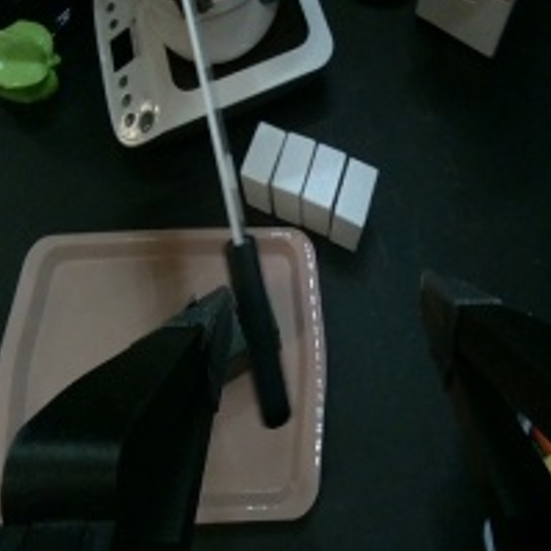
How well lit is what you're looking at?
Dimly lit, quite dark overall.
depth check: the surface at 145,217 beyond the white blocks at 314,181? Return a boolean.
True
Judging from the image, how far is the white blocks at 314,181 from the surface at 449,538?
Somewhere around 0.198 meters.
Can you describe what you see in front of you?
A dark surface holds a pinkish tray, with a thin rod that has a black handle lying partly over it. Next to the tray is a row of white blocks, and farther back are a pale frame-like object with a rounded item in it and something bright green. The dark jaws of my gripper reach in from both sides.
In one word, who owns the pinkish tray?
Unknown
